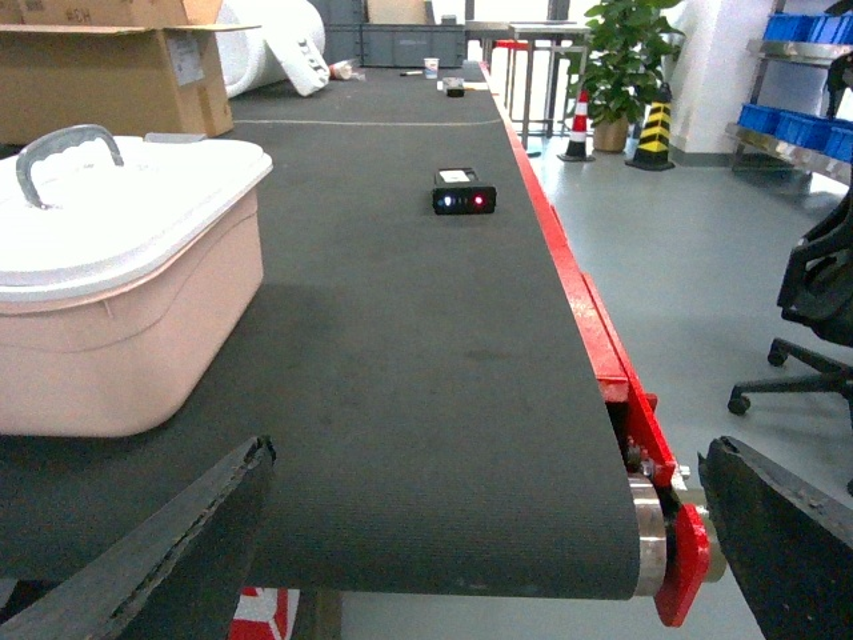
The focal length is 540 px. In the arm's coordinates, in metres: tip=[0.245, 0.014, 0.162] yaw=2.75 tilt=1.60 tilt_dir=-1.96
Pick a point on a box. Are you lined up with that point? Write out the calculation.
Box: pixel (121, 347)
Going straight down, the gripper lands: below the picture
Gap right in the picture ≈ -0.217 m
Gap up in the picture ≈ 0.219 m
Picture right, in the arm's axes = (cos(yaw), sin(yaw)) = (cos(2.75), sin(2.75)) = (-0.924, 0.382)
Picture up, in the arm's axes = (-sin(yaw), cos(yaw)) = (-0.382, -0.924)
Move = gap right · picture right + gap up · picture up = -0.217 · (-0.924, 0.382) + 0.219 · (-0.382, -0.924) = (0.117, -0.285) m
Goal = tip + move = (0.245, 0.014) + (0.117, -0.285) = (0.362, -0.271) m
Distance to move = √(0.117² + (-0.285)²) = 0.308 m
Lined up (within 0.02 m)? 0.308 ≥ 0.02, so no
